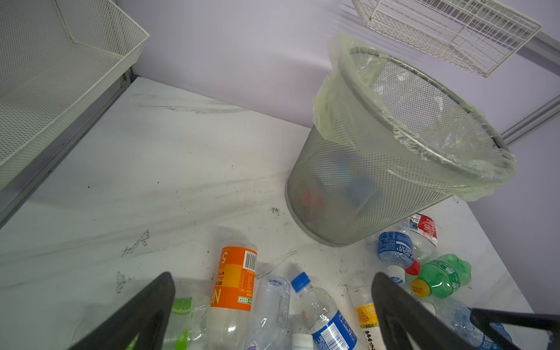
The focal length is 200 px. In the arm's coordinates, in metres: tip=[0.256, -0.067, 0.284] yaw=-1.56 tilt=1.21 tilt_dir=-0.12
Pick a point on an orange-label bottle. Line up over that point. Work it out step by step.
Orange-label bottle: at (232, 295)
Where the gripper would land: (221, 328)
Error right in the image ≈ 0.007 m
Error up in the image ≈ 0.033 m
Image right, in the arm's axes = (cos(yaw), sin(yaw)) = (cos(-1.56), sin(-1.56)) = (0.011, -1.000)
Image up, in the arm's axes = (-sin(yaw), cos(yaw)) = (1.000, 0.011)
Move = error right × image right + error up × image up = 0.007 × (0.011, -1.000) + 0.033 × (1.000, 0.011) = (0.033, -0.007) m
Target = tip + move = (0.256, -0.067) + (0.033, -0.007) = (0.289, -0.074) m
Length of the move = √(0.033² + (-0.007)²) = 0.034 m
Lined up already (within 0.02 m)? 0.034 ≥ 0.02, so no
